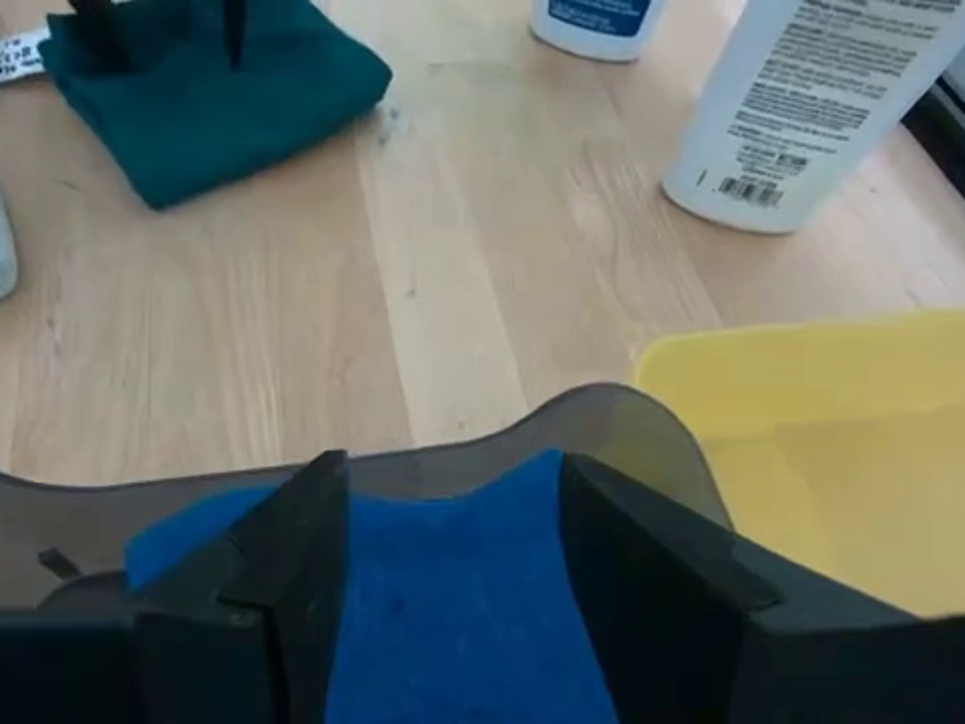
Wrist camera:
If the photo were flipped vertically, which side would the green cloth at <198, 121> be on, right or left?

left

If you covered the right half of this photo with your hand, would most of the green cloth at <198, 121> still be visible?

yes

